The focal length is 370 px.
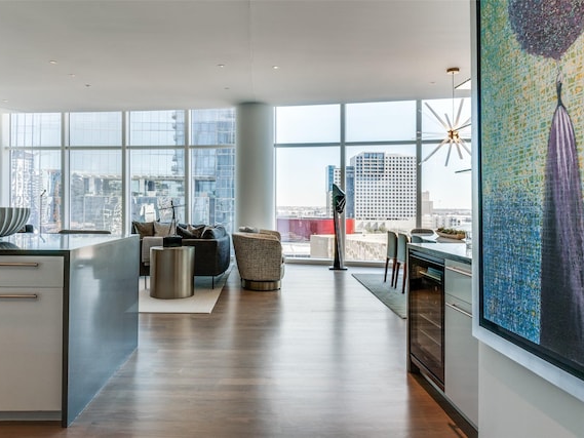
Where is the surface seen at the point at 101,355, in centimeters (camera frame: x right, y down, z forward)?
(-114, 81, 216)

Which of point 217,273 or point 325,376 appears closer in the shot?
point 325,376

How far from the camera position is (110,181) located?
27.0 feet

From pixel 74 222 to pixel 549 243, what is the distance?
9.18 metres

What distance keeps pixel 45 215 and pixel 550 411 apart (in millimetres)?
9557

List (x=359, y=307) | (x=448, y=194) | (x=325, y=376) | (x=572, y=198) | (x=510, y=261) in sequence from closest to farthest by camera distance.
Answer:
(x=572, y=198)
(x=510, y=261)
(x=325, y=376)
(x=359, y=307)
(x=448, y=194)

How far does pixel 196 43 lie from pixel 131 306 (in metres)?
3.34

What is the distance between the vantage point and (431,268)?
2.18m

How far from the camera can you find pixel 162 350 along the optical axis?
9.27 feet

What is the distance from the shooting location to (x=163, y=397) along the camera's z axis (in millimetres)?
2102

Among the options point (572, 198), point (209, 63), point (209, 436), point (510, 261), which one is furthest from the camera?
point (209, 63)

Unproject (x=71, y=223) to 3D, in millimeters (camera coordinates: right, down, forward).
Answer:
(-5028, 96, 8262)

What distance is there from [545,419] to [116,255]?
229 cm

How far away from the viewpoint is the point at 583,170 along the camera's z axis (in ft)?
3.02

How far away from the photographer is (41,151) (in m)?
8.26

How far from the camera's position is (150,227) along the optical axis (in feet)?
21.9

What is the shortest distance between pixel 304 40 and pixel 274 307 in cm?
317

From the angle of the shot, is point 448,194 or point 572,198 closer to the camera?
point 572,198

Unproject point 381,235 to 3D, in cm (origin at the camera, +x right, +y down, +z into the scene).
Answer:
(183, 34, 767)

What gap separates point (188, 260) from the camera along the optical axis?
4.65 meters

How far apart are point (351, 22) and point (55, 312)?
388 centimetres

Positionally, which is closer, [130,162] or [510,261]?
[510,261]

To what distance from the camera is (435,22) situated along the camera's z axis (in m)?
4.04
